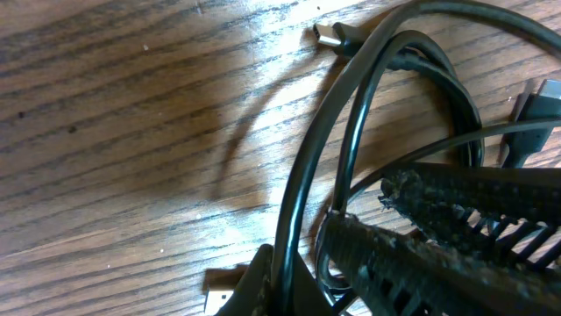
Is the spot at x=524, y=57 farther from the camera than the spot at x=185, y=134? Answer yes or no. Yes.
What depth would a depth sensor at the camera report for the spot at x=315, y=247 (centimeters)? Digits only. 12.2
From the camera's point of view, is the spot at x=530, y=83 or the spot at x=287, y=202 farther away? spot at x=530, y=83
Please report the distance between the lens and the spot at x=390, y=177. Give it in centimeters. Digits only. 10.6
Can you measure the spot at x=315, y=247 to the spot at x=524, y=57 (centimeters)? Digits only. 11.5
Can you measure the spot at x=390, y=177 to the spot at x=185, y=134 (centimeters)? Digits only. 7.5
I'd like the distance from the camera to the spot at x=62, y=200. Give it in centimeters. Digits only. 9.0
